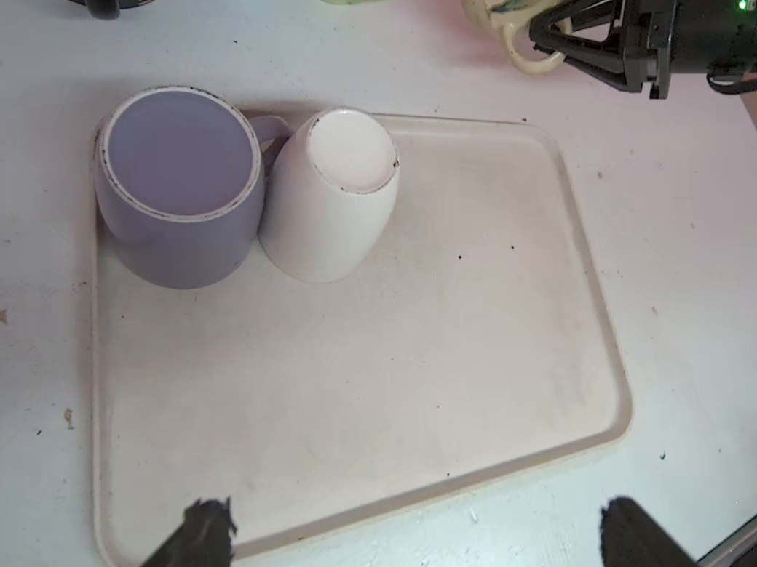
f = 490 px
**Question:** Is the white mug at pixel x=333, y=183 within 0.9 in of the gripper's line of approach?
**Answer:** No.

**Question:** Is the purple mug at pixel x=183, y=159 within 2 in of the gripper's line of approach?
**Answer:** No.

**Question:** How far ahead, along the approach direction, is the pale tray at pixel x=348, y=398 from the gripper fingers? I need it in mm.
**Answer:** Approximately 190 mm.

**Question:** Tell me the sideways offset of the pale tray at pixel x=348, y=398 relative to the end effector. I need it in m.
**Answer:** Left 0.043 m.

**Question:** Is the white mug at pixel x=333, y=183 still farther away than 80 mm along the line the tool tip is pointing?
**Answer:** Yes.

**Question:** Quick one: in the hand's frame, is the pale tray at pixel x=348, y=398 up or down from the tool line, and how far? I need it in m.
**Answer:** Down 0.139 m.

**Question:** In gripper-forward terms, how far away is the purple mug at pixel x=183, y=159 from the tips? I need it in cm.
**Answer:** Approximately 18.1 cm.

